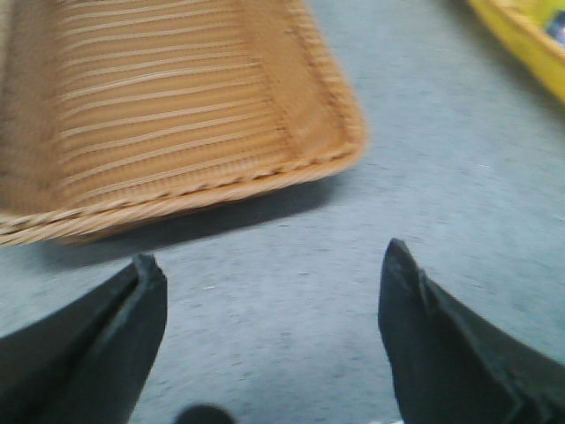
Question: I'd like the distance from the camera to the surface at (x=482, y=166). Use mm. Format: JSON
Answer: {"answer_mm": 356}

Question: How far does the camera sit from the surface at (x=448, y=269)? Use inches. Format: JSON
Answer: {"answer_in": 11.9}

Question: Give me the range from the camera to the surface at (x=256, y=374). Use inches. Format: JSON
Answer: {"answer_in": 10.1}

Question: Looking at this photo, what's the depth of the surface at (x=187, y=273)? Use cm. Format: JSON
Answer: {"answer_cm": 29.2}

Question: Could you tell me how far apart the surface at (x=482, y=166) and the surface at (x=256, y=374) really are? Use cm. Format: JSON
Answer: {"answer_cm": 24.1}

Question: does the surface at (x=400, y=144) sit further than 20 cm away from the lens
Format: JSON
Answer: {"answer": true}

